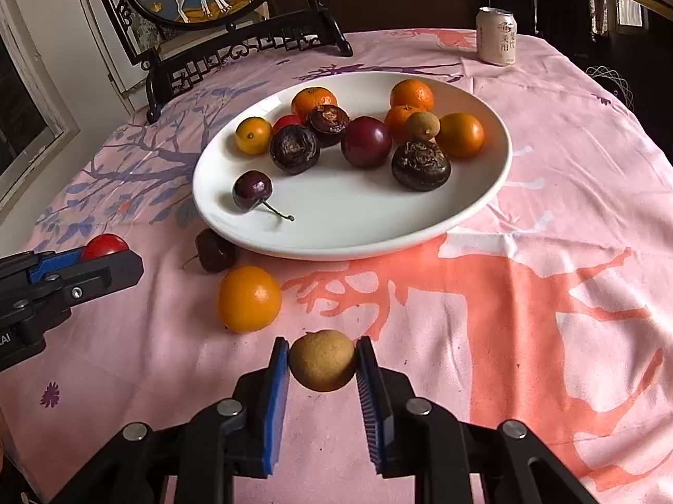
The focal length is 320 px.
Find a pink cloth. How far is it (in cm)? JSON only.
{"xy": [578, 310], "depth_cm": 13.8}
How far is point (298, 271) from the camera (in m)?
0.199
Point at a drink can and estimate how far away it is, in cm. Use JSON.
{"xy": [495, 24], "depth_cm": 30.9}
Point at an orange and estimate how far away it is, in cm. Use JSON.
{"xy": [249, 303], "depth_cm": 16.5}
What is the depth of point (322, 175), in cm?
24.6
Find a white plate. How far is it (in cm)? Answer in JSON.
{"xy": [347, 212], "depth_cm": 21.6}
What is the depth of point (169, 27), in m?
0.404
